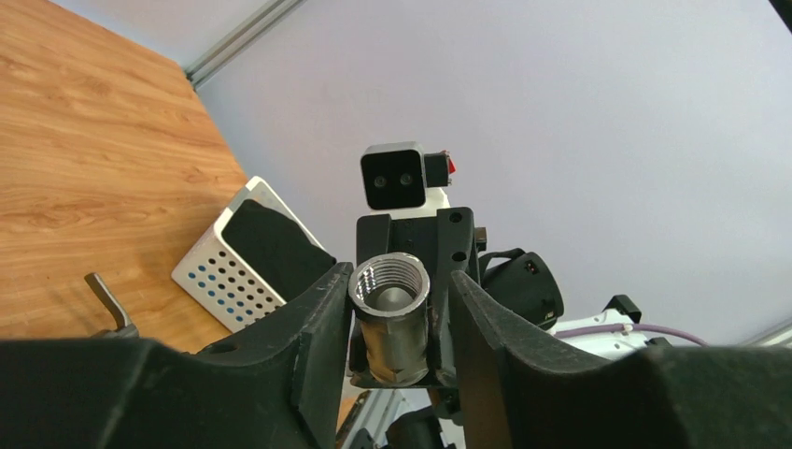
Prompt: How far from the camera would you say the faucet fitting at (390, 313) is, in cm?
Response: 12.4

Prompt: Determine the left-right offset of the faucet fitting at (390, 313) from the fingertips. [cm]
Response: 0.3 to the left

